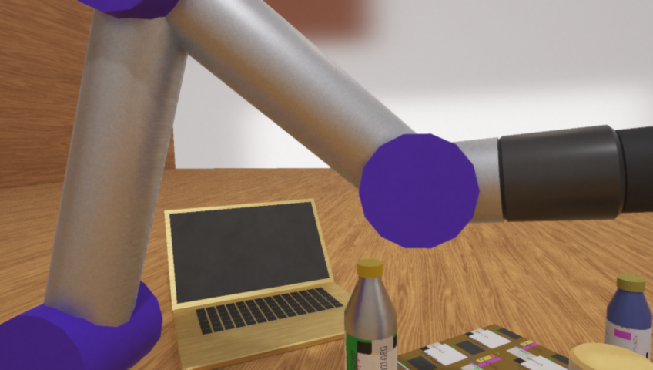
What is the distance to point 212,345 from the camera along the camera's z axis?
2.091 ft

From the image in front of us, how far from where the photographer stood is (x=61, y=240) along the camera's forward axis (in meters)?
0.309

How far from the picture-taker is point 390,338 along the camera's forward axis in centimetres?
44.3

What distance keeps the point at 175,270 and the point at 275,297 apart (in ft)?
0.680

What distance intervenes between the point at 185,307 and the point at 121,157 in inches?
22.38

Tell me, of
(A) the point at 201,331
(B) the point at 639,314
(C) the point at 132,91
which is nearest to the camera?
(C) the point at 132,91

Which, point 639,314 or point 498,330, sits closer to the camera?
point 639,314

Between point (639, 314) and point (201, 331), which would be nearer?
point (639, 314)

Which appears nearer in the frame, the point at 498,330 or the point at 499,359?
the point at 499,359

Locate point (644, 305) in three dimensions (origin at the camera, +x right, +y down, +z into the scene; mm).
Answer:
(402, 152, 508)

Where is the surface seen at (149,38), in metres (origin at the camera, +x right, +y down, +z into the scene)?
(-0.126, -0.104, 0.286)

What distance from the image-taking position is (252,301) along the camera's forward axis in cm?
81.1

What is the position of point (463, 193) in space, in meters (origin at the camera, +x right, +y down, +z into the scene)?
(0.103, 0.006, 0.302)

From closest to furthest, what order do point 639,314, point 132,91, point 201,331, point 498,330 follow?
1. point 132,91
2. point 639,314
3. point 498,330
4. point 201,331

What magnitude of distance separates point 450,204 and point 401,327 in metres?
0.470

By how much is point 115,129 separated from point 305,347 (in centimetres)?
47.9

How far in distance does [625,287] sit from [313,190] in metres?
2.287

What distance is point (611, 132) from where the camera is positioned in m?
0.275

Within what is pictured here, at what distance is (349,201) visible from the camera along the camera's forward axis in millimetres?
2193

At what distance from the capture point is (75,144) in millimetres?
299

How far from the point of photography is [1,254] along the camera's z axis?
1.254 metres

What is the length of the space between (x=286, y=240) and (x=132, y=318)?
1.879 feet

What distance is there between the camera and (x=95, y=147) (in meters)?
0.293
